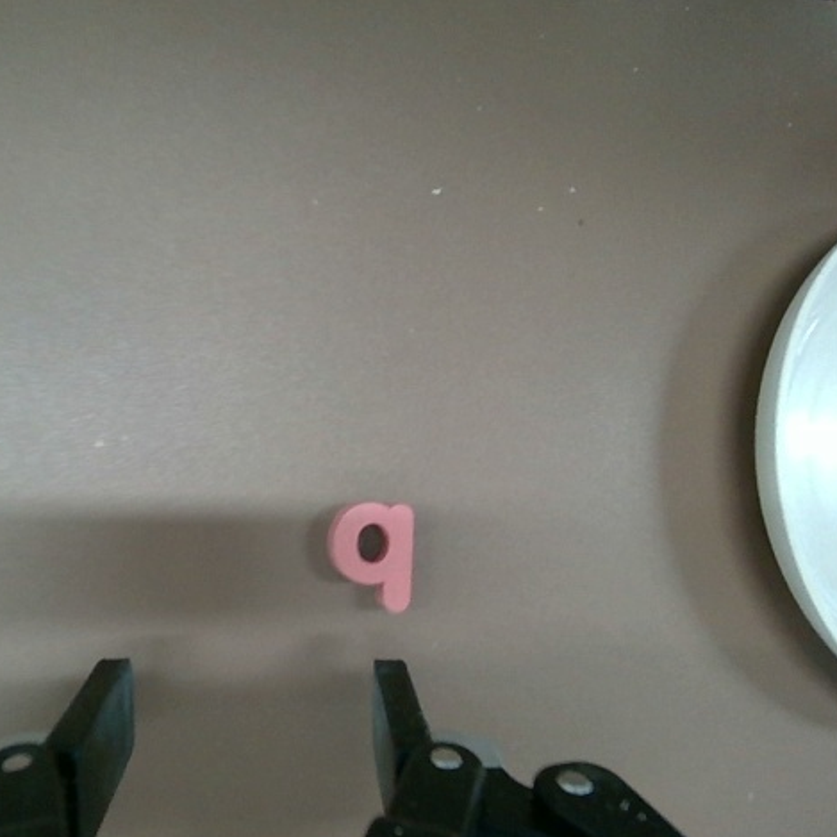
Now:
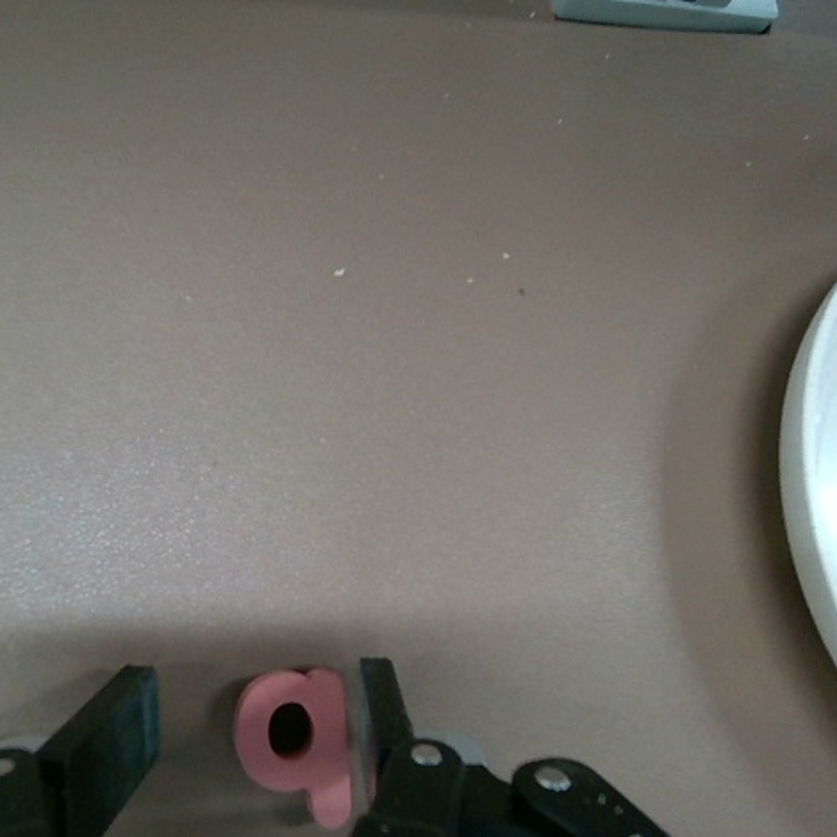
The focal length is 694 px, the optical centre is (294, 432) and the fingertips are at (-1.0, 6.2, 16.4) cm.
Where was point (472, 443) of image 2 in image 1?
[524, 344]
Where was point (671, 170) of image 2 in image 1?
[723, 124]
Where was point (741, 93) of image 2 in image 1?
[798, 56]
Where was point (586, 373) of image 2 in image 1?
[622, 296]
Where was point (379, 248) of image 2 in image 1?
[469, 174]
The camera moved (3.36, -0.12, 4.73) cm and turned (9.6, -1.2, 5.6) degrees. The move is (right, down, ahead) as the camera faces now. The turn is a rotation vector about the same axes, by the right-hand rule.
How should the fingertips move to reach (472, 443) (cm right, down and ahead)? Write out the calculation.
Same point in image 1: (524, 344)
Lens distortion: small
Without the rotation = (524, 344) rotated by (-9.6, 1.2, -5.6) degrees = (534, 438)
Disparity in x = 534 - 472 = 62 px
Pixels from centre = 534 - 294 = 240 px
Depth = (focal length * move right - pixels from centre * move ahead) / disparity = (694 * 3.36 - 240 * 4.73) / 62 = (2331.84 - 1135.2) / 62 = 1196.64 / 62 = 19.3 cm
Right of the camera = (x - centre x) * depth / focal length = (472 - 294) * 19.3 / 694 = 5.0 cm
Down from the camera = (y - centre y) * depth / focal length = (443 - 432) * 19.3 / 694 = 0.3 cm
Offset = (right, down, depth) - fingertips = (5.0, 0.3, 19.3) - (-1.0, 6.2, 16.4) = (6.0, -5.9, 2.9) cm
Between the fingers? no
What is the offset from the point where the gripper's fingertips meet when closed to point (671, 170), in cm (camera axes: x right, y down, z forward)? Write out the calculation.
Same point in image 1: (723, 124)
Lens distortion: small
Without the rotation = (723, 124) rotated by (-9.6, 1.2, -5.6) degrees = (691, 214)
Disparity in y = 214 - 170 = 44 px
Pixels from centre = 214 - 432 = -218 px
Depth = (focal length * move down - pixels from centre * move ahead) / disparity = (694 * (-0.12) - (-218) * 4.73) / 44 = (-83.28 - (-1031.14)) / 44 = 947.86 / 44 = 21.5 cm
Right of the camera = (x - centre x) * depth / focal length = (671 - 294) * 21.5 / 694 = 11.7 cm
Down from the camera = (y - centre y) * depth / focal length = (170 - 432) * 21.5 / 694 = -8.1 cm
Offset = (right, down, depth) - fingertips = (11.7, -8.1, 21.5) - (-1.0, 6.2, 16.4) = (12.7, -14.3, 5.1) cm
Between the fingers? no
